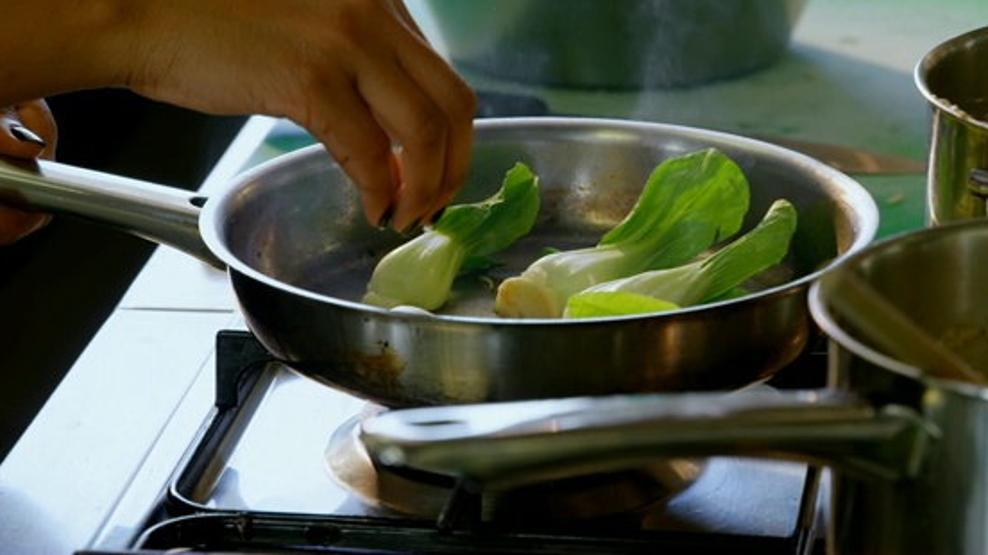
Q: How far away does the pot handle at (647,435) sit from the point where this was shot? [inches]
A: 30.6 in
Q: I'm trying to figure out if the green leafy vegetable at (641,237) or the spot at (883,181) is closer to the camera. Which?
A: The green leafy vegetable at (641,237)
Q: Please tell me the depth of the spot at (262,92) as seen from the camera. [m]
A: 1.038 m
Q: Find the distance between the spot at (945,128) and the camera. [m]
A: 0.996 m
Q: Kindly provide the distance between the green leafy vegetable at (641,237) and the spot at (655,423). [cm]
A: 35.9 cm
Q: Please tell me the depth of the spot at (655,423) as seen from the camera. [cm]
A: 77.7 cm
